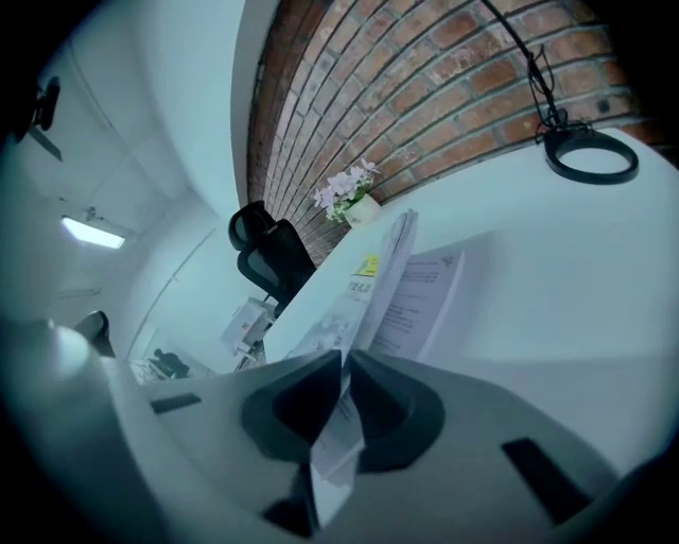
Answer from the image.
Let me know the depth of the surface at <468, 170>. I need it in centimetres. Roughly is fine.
The depth is 29 cm.
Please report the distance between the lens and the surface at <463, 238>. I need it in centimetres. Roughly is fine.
20 cm, roughly.
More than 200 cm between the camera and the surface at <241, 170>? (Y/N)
N
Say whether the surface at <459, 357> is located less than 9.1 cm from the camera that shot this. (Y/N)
N
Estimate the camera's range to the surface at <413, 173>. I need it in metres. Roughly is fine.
About 0.41 m from the camera.
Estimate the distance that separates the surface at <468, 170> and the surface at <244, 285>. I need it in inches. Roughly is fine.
The distance is about 134 in.
